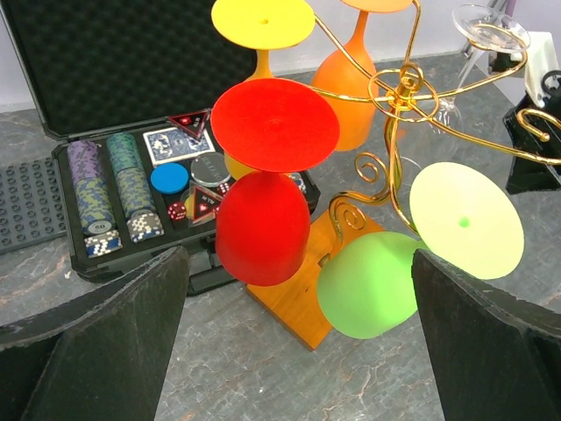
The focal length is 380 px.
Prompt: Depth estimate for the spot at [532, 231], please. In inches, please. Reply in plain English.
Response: Relative to the camera, the spot at [532, 231] sits at a depth of 24.8 inches.

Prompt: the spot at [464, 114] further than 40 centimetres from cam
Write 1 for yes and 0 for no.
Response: 1

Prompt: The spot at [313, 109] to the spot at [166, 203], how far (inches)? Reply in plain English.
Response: The actual distance between the spot at [313, 109] and the spot at [166, 203] is close to 13.5 inches.

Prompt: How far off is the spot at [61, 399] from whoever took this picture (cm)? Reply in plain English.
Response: The spot at [61, 399] appears at a camera distance of 7.3 centimetres.

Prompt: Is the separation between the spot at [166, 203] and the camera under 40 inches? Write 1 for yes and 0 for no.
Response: 1

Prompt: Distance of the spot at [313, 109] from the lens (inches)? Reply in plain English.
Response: The range from the camera to the spot at [313, 109] is 9.1 inches.

